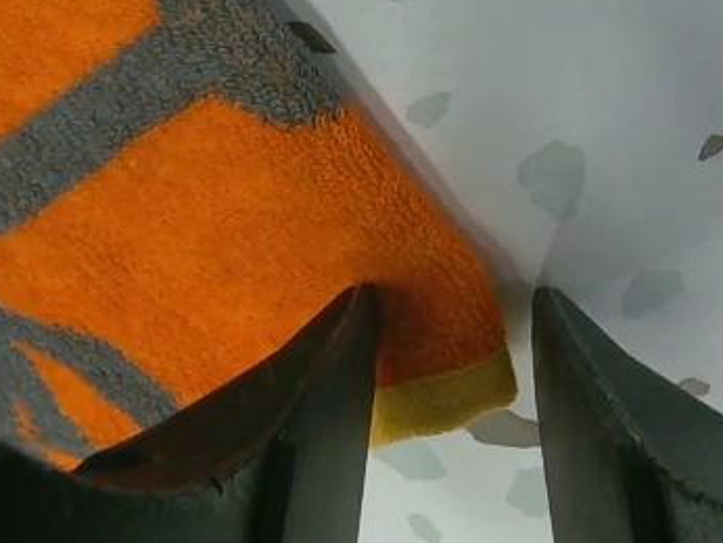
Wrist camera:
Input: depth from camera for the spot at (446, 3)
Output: 11.9 cm
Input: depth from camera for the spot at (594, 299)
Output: 14.5 cm
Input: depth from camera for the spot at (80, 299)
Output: 17.4 cm
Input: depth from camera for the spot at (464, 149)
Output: 13.4 cm
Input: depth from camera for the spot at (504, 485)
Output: 18.6 cm
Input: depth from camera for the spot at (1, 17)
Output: 13.9 cm
